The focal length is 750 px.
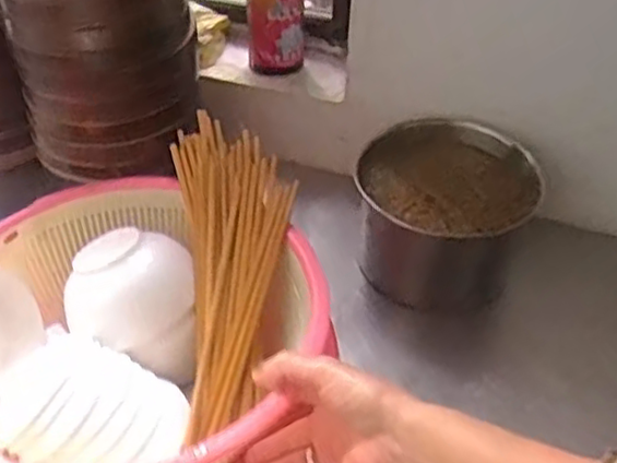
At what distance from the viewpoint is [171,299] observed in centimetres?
61.3

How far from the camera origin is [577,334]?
746 mm

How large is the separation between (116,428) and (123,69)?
0.35 meters

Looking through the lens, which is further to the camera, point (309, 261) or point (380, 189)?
point (380, 189)

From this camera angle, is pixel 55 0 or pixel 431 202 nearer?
pixel 55 0

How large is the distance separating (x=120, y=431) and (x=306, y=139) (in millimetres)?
468

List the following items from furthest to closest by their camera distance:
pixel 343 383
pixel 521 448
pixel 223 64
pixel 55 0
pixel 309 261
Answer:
pixel 223 64, pixel 55 0, pixel 309 261, pixel 343 383, pixel 521 448

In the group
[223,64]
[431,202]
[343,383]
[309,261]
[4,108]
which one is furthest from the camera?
[223,64]

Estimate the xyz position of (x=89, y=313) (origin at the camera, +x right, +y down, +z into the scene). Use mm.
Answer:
(-179, 67, 602)

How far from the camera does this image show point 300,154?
0.89 meters

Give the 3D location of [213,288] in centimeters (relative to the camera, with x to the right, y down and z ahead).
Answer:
(-7.6, 4.6, 58.9)

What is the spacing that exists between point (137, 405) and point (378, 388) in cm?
17.9

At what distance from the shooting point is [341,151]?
86.6cm

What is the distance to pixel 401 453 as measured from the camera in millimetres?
436

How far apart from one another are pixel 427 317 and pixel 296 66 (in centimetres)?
33.3

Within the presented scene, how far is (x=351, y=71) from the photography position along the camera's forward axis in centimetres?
81.8

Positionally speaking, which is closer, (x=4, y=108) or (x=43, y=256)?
(x=43, y=256)

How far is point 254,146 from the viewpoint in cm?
64.8

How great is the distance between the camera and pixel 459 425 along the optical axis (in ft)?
1.40

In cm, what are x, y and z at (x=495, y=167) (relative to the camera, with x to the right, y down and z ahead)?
(18.5, -6.3, 74.9)

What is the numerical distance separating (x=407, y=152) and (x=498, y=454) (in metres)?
0.39

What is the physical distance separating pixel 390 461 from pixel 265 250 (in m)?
0.21

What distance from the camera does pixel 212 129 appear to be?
2.161 feet
